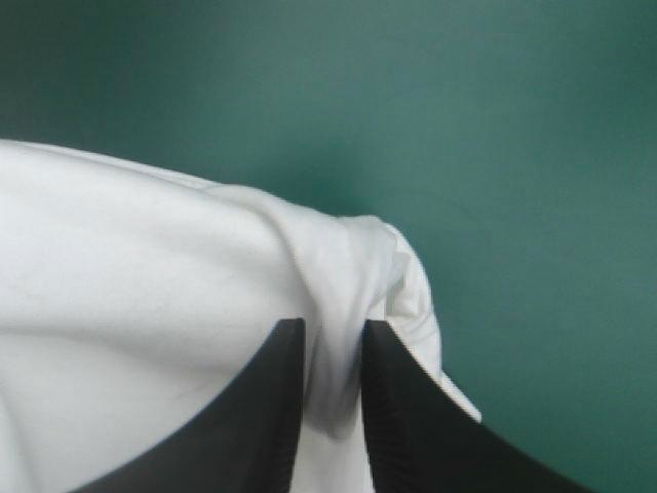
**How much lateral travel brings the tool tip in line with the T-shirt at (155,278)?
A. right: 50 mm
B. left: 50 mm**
B.

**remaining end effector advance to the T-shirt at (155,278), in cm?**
2.6 cm.

